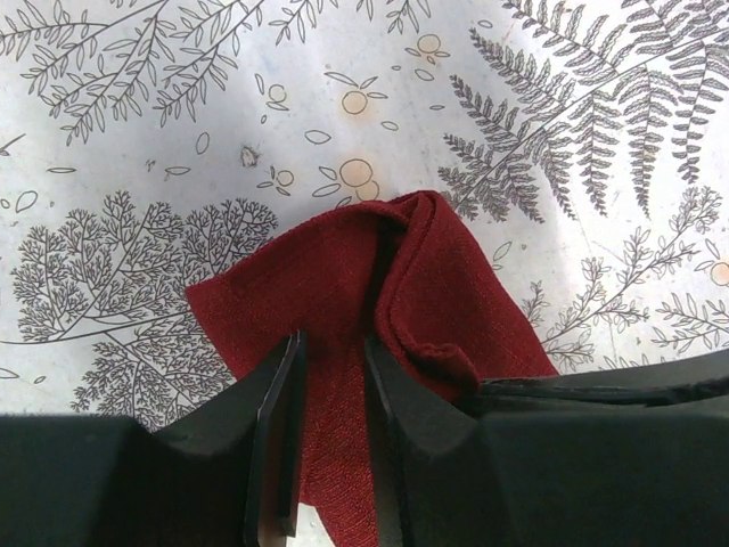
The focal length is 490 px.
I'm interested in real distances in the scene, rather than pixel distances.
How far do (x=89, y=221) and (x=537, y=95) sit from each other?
0.162m

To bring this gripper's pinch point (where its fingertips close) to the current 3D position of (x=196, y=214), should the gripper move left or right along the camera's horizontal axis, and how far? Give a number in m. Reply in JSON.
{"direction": "left", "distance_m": 0.047}

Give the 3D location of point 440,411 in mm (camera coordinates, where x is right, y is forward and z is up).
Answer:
(13, 86, -24)

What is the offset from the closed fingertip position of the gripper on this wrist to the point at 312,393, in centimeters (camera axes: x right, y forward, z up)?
(-0.7, 1.0, -1.9)

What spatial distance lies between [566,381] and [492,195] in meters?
0.081

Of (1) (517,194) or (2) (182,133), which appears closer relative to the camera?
(2) (182,133)

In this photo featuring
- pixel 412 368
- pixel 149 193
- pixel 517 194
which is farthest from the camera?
pixel 517 194

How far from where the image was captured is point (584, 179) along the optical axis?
18.6 centimetres

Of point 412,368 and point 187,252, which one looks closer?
point 412,368

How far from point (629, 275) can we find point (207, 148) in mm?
162

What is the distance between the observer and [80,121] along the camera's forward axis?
15.4 cm

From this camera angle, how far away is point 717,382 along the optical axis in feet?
0.276

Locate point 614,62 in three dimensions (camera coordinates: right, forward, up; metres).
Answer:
(0.092, 0.186, 0.078)

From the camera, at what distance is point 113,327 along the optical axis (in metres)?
0.158

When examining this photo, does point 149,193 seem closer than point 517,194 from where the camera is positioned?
Yes

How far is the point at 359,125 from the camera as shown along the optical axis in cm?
17.0

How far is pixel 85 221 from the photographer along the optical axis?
0.155 m

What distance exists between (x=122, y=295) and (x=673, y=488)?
16.2 centimetres

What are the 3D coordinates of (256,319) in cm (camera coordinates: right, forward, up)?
(-3.5, 15.5, -1.5)

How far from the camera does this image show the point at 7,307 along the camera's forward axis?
0.152 metres

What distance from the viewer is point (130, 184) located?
15.7 centimetres

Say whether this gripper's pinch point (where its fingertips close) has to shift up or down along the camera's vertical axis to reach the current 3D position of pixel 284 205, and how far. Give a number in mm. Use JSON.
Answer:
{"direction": "up", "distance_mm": 43}

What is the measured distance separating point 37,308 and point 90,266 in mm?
22

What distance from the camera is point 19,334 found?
153 millimetres

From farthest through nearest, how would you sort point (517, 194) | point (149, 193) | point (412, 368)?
1. point (517, 194)
2. point (149, 193)
3. point (412, 368)

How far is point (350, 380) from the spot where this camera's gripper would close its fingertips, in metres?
0.019

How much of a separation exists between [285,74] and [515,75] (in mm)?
82
